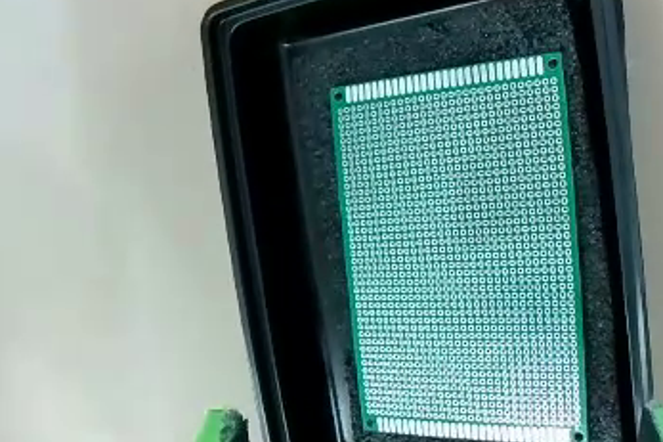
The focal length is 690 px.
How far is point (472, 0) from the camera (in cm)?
21.2
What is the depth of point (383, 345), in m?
0.243
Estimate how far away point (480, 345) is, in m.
0.228
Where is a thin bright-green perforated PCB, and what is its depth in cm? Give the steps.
Pixel: (453, 157)
Edges: (446, 70), (477, 438)
Size in the image = √((477 - 446)² + (438 - 70)²) = 369 px
Actual size ≈ 12.5 cm
Distance = focal length · actual size / size in the image = 690 · 12.5 / 369 = 23.4 cm
